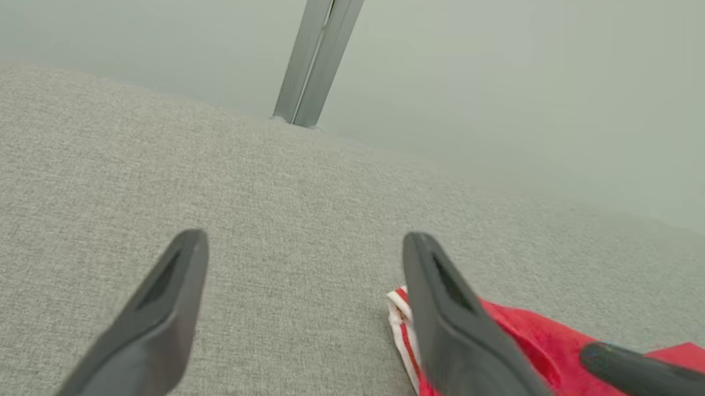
Compute the depth of the point at x=337, y=209 in camera coordinates. Use centimetres. -> The z-distance from the camera to the point at x=337, y=209 is 34.0 centimeters.
distance from camera to the point at x=305, y=233? Use centimetres. -> The point at x=305, y=233 has a depth from the camera of 30.3 centimeters.
Work out how far the point at x=655, y=154 is from the camera's viewpoint. Use centimetres. -> Seen from the camera, the point at x=655, y=154 lies at a depth of 93.7 centimeters.
What's the range from the camera to the point at x=689, y=224? Use centimetres. -> The point at x=689, y=224 sits 104.9 centimeters from the camera.
Under 210 centimeters from the camera, the point at x=639, y=62? -> Yep.
how much deeper in the frame is the point at x=557, y=137 than the point at x=255, y=379
Use centimetres. -> Measured from the camera, the point at x=557, y=137 sits behind the point at x=255, y=379 by 67.5 centimeters.
Distance, the point at x=255, y=379 to the point at x=689, y=224? Use centimetres. -> From the point at x=255, y=379 to the point at x=689, y=224 it is 110.6 centimeters.
